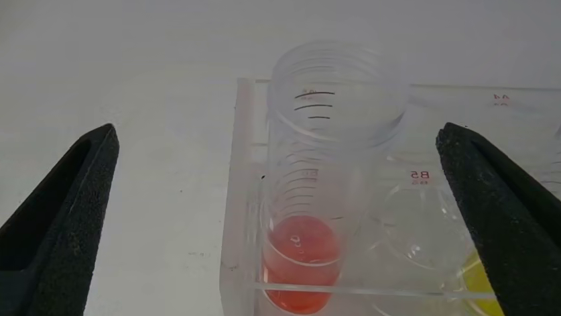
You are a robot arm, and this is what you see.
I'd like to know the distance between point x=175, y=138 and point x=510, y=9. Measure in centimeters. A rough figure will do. Around 26 cm.
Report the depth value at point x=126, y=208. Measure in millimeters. About 217 mm from the camera.
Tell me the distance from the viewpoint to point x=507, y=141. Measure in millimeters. I'd estimate 252 mm.
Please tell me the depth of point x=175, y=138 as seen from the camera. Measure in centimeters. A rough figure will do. Its depth is about 24 cm.
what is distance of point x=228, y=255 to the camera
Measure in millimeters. It's about 203 mm away.
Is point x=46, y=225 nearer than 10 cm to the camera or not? Yes.
